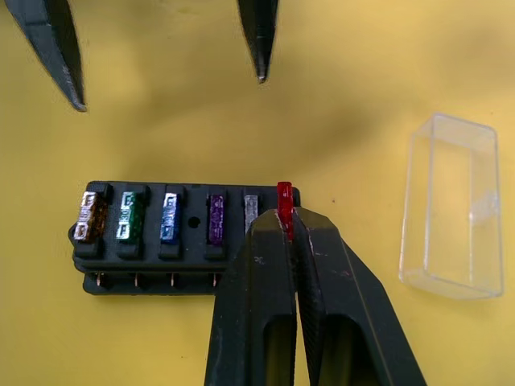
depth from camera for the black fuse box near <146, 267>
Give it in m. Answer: Approximately 0.121 metres.
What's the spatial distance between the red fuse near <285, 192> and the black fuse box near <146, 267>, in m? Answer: I get 0.062 metres.
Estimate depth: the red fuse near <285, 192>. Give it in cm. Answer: The red fuse near <285, 192> sits about 10.4 centimetres away.
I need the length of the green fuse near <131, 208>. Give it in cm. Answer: Somewhere around 2.0 centimetres.
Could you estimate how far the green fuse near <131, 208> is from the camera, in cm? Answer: Close to 12.1 centimetres.
